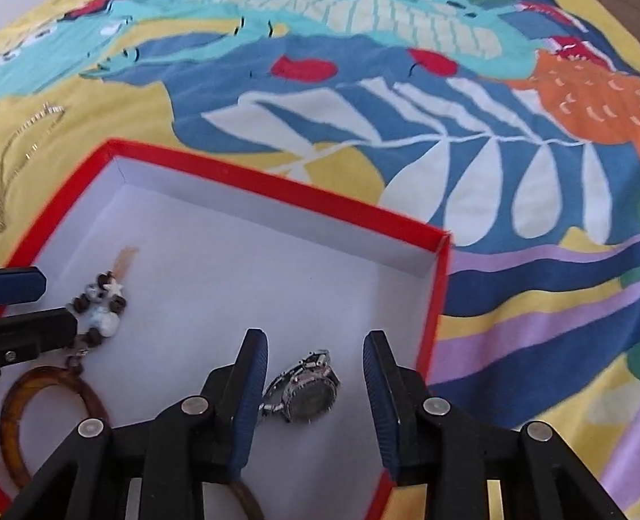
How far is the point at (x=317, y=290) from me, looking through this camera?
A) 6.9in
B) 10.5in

A

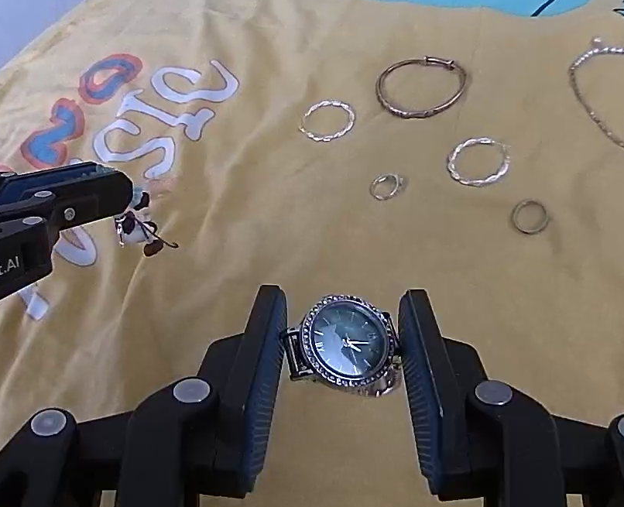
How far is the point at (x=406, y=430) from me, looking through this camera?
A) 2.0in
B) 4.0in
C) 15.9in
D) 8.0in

D

